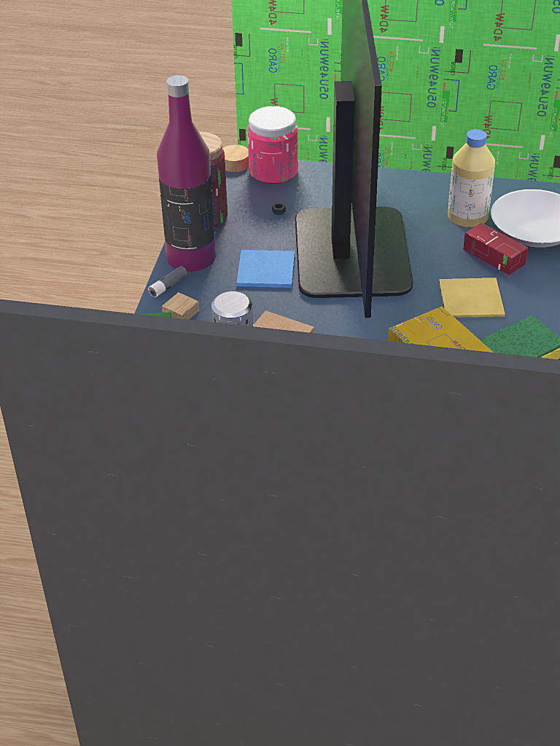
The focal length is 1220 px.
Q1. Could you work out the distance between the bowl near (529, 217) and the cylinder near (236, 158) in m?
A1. roughly 0.49 m

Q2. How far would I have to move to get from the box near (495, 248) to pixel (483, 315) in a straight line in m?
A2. roughly 0.13 m

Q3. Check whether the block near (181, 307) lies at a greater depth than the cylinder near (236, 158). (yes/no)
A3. no

